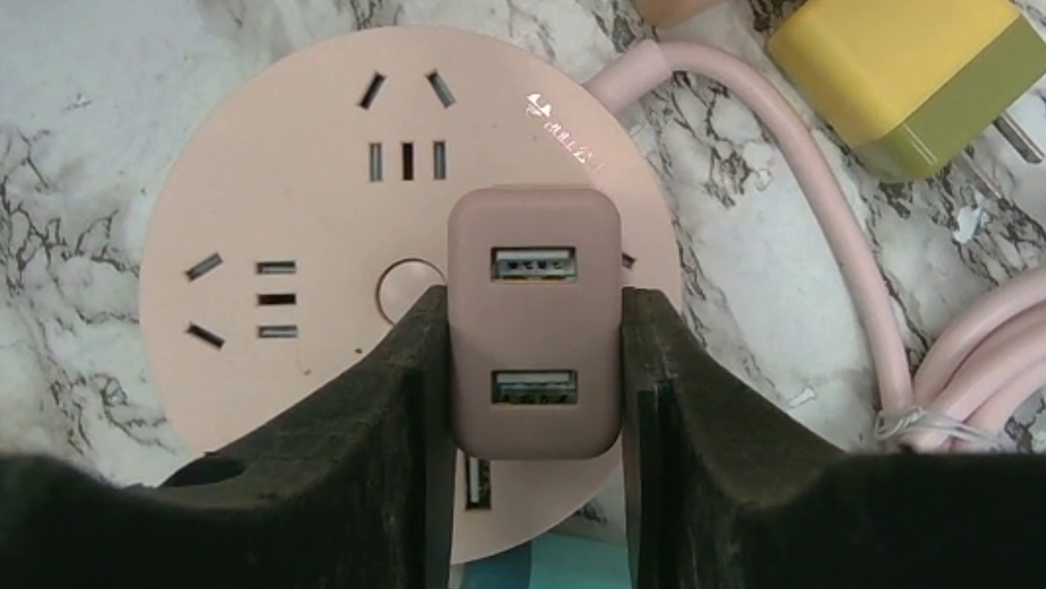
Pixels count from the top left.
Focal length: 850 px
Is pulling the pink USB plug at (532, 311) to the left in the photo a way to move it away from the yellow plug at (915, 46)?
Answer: Yes
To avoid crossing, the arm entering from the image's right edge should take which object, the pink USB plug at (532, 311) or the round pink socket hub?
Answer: The pink USB plug
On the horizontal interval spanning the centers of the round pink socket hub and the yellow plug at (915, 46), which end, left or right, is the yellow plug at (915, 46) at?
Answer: Right
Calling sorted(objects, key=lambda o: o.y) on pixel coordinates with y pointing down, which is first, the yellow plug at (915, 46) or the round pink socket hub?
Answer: The yellow plug
